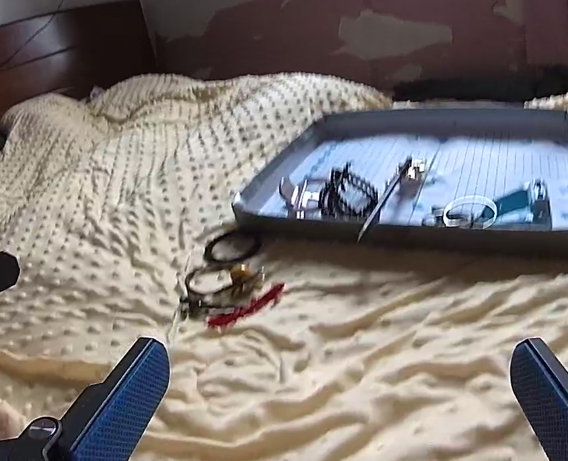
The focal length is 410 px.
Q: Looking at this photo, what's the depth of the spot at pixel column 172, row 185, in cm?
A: roughly 49.6 cm
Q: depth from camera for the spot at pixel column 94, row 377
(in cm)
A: roughly 24.4 cm
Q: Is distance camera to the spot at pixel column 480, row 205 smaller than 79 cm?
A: yes
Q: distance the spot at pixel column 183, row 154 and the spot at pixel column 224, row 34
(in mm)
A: roughly 1132 mm
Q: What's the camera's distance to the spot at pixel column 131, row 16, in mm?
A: roughly 1479 mm
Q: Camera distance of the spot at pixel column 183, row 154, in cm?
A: roughly 56.0 cm
